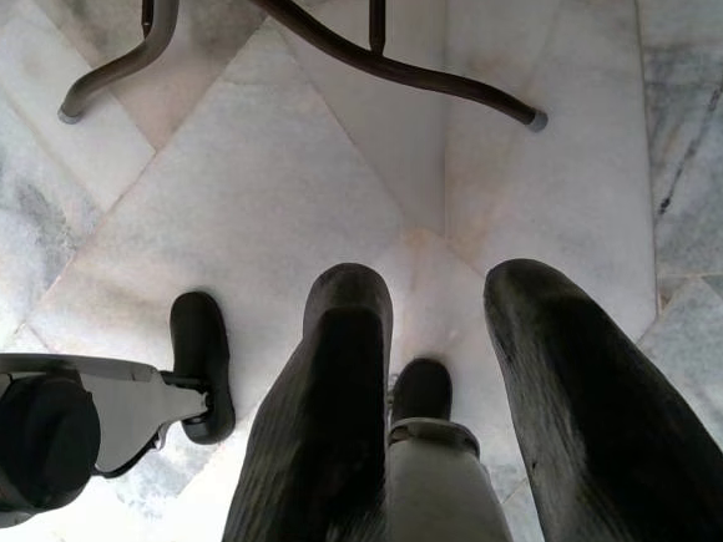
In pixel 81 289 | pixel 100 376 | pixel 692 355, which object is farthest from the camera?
pixel 81 289

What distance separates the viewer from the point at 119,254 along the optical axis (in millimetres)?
687

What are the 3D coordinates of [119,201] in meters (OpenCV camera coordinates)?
(-0.332, -0.096, 0.689)

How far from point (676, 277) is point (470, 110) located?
1.093ft

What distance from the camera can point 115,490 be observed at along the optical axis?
0.695 metres

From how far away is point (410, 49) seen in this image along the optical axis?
656 mm

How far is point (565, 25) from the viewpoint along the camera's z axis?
0.642 m

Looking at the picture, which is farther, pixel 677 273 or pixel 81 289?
pixel 81 289

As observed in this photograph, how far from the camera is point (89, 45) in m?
0.698

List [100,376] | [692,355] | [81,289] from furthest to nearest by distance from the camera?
[81,289]
[692,355]
[100,376]

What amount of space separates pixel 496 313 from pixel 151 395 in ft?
1.484

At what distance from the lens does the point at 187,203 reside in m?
0.679

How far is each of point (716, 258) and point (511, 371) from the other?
676 millimetres

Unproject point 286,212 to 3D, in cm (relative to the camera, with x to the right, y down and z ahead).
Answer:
(-9.9, -7.7, 66.6)

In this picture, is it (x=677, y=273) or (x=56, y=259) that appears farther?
(x=56, y=259)

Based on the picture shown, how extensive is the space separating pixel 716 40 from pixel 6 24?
3.158ft

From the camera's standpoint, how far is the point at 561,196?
2.091 ft

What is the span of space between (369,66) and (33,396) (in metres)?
0.403

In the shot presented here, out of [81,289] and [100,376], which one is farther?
[81,289]

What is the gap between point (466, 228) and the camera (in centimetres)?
64.6

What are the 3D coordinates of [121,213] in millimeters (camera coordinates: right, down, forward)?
(-328, -78, 688)

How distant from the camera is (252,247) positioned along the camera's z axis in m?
0.669

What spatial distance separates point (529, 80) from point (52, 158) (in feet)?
2.158
